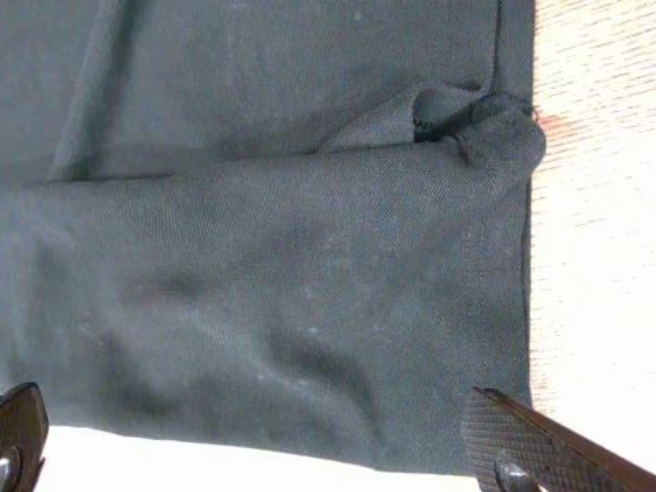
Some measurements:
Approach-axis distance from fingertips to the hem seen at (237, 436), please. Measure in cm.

About 8.1 cm.

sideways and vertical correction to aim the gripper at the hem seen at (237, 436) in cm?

1.3 cm left, 9.8 cm down.

